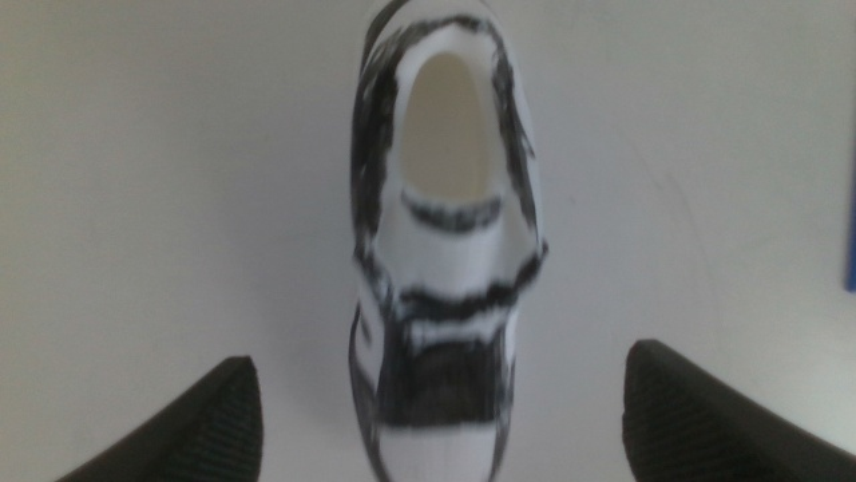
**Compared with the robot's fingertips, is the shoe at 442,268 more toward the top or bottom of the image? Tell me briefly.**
The shoe at 442,268 is nearer the top of the image than the robot's fingertips.

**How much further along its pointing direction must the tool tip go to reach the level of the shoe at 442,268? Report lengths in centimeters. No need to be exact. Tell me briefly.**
5 cm in the pointing direction.

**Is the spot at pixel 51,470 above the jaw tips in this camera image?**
No.

